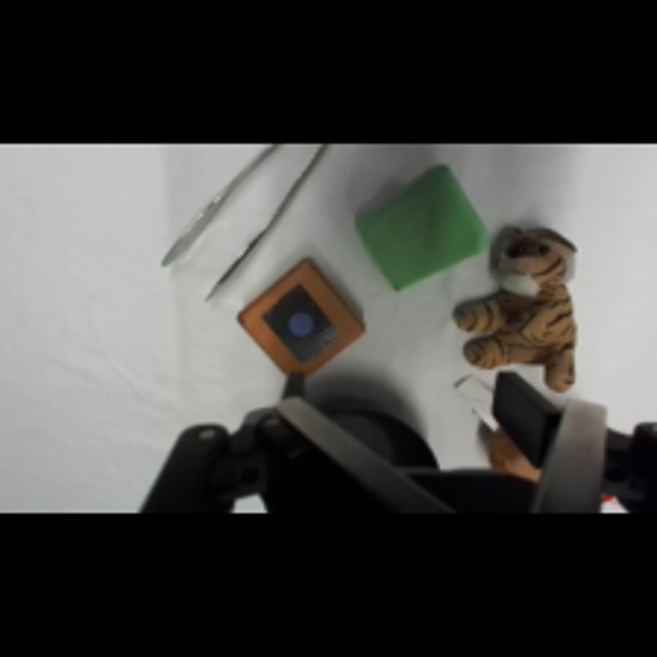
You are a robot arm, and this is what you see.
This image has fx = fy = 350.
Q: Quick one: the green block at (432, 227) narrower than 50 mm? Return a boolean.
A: false
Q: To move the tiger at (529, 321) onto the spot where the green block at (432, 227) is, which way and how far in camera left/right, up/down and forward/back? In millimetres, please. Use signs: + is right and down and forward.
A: -93, -78, -21
